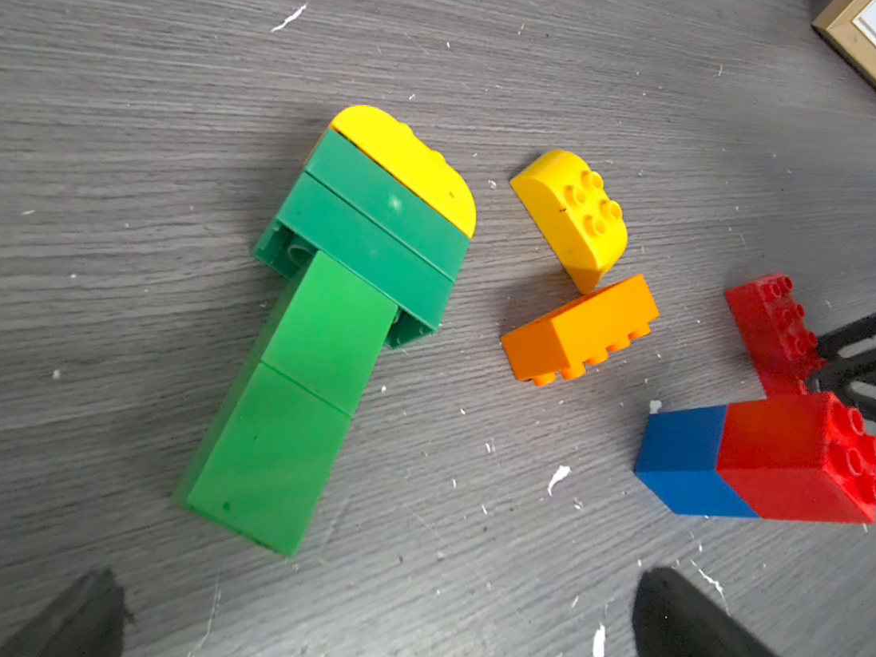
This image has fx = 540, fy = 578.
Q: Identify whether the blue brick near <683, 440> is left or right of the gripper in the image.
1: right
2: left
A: 1
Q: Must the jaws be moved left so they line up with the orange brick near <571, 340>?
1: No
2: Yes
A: 1
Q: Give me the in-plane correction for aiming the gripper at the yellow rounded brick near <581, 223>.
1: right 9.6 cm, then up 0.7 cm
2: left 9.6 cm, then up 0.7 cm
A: 1
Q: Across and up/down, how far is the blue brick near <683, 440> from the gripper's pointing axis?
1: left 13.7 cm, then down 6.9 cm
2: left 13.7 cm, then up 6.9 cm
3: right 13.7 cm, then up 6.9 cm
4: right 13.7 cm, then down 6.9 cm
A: 4
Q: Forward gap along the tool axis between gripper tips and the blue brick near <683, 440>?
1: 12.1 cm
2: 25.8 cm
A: 1
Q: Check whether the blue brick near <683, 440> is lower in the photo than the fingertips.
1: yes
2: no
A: 2
